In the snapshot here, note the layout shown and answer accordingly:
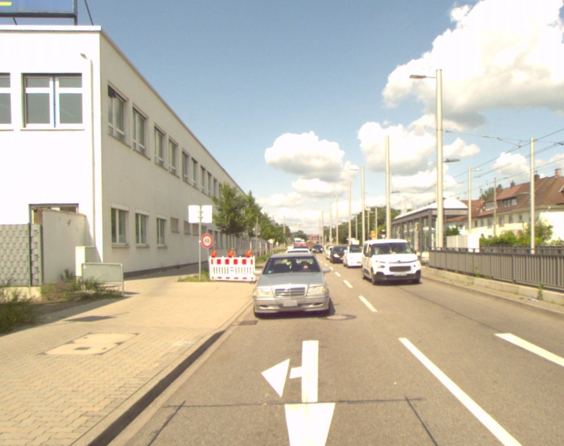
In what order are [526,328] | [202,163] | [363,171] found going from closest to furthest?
1. [526,328]
2. [202,163]
3. [363,171]

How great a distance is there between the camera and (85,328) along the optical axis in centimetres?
887

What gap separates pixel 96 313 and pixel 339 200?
5643 cm

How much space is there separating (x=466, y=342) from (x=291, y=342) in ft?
9.94

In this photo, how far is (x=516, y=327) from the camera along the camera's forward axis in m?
7.88

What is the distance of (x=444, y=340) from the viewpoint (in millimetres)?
7122

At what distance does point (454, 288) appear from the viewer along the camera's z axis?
46.1 ft

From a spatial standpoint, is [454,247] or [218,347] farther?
[454,247]

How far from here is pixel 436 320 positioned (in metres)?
9.00

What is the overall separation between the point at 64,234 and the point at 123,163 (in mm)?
5034

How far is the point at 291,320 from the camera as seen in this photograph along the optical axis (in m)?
9.94

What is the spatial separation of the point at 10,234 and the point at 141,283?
5.32m

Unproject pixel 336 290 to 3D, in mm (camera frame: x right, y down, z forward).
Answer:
(2100, 2570, 15972)

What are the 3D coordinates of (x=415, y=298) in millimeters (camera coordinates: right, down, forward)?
(4099, 2309, 12677)

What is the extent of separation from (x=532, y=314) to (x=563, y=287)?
2.86 feet

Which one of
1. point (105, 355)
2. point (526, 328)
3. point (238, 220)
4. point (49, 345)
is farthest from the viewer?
point (238, 220)

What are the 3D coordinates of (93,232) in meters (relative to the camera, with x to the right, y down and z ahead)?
(-7.32, 0.42, 17.39)

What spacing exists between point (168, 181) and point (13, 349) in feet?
66.8

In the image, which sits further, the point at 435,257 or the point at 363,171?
the point at 363,171

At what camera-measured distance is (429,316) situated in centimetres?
964

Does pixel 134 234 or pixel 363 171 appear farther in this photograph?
pixel 363 171

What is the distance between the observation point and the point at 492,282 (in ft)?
40.7

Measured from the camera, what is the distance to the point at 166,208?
2607 centimetres
